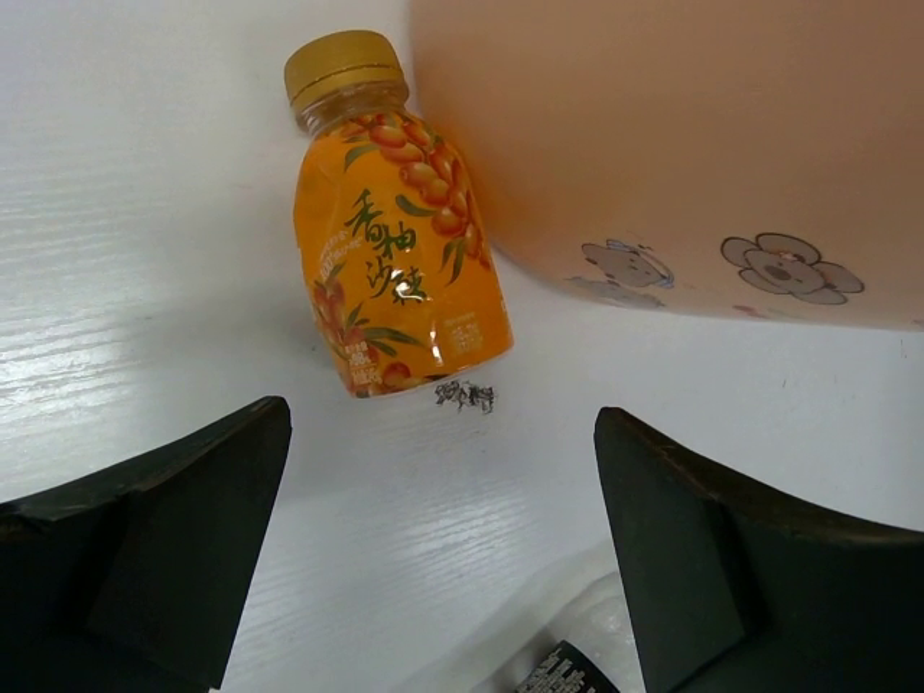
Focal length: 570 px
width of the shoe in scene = not found
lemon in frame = no
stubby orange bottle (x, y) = (397, 260)
